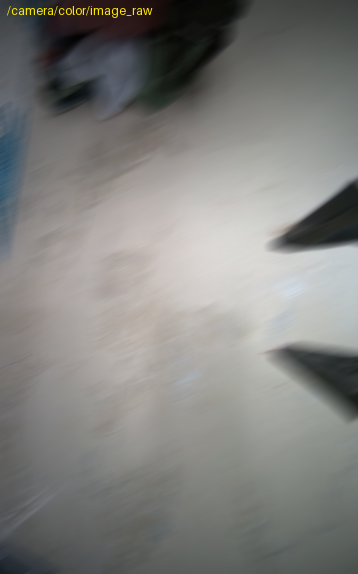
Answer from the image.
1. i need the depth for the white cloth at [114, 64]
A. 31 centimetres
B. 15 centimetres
A. 31 centimetres
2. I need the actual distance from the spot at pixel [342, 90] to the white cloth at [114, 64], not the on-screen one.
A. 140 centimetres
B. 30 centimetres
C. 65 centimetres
B. 30 centimetres
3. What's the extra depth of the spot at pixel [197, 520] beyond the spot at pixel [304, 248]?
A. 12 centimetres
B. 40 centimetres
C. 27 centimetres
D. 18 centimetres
A. 12 centimetres
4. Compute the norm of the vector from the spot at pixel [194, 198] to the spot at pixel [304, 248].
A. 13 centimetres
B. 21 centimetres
B. 21 centimetres
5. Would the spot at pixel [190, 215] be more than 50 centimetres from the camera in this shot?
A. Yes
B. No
B. No
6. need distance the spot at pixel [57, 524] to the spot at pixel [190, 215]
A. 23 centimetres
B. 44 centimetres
B. 44 centimetres
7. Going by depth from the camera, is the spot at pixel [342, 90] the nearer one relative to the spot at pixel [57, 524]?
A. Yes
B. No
A. Yes
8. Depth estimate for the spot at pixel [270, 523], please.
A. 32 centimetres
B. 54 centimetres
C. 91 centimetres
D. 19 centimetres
D. 19 centimetres
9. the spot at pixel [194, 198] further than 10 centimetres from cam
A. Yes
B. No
A. Yes
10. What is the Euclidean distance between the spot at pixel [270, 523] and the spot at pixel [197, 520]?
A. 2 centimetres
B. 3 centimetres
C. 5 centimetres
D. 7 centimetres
D. 7 centimetres
